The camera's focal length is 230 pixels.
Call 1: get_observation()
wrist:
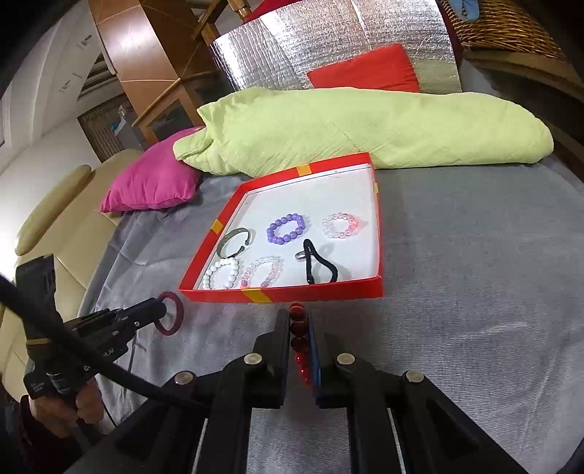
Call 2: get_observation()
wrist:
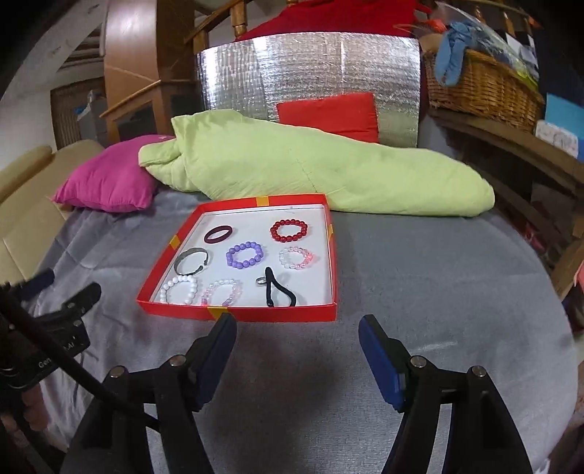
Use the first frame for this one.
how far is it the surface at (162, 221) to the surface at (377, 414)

0.735 meters

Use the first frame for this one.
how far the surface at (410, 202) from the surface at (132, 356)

0.477 meters

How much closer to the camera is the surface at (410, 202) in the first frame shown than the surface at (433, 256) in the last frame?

0.040 meters

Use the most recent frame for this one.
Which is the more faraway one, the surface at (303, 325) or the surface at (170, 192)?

The surface at (170, 192)

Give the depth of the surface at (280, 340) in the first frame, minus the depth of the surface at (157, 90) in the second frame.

-0.509 meters

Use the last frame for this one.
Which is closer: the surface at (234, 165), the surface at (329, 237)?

The surface at (329, 237)

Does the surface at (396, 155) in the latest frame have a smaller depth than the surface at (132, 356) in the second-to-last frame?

No

